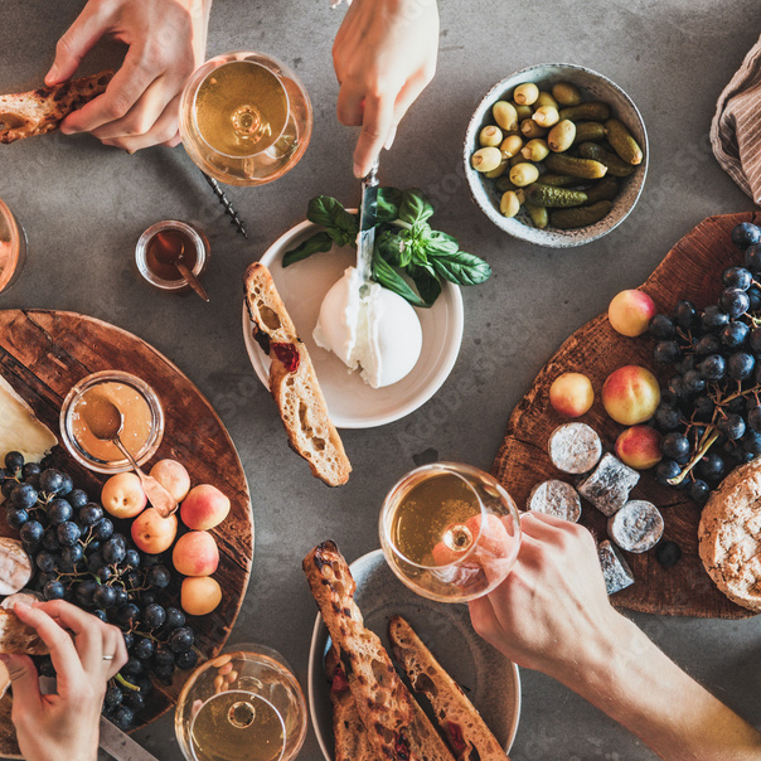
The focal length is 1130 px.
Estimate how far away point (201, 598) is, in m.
0.875
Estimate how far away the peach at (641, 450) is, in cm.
87.8
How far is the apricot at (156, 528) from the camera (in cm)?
87.0
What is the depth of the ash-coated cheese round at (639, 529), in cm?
88.1
